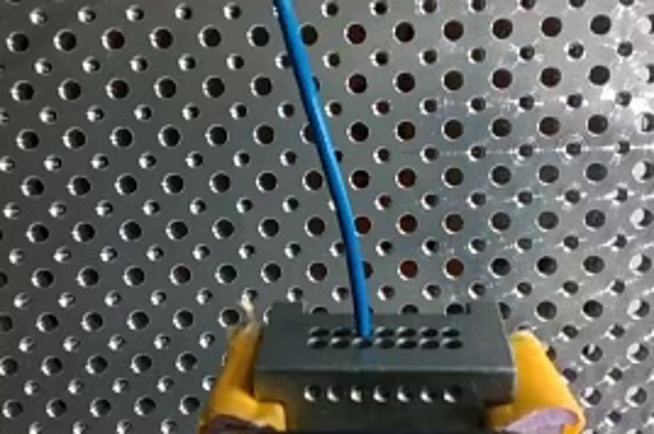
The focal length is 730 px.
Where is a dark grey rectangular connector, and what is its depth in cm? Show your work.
Location: (416, 379)
Opposite edges: (257, 368), (513, 368)
Size in pixels = 513 − 257 = 256 px
Physical size ≈ 4.0 cm
Depth = focal length × physical size ÷ size in pixels = 730 × 4.0 ÷ 256 = 11.4 cm
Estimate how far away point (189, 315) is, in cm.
33.0
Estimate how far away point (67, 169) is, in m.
0.315
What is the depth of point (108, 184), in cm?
31.6
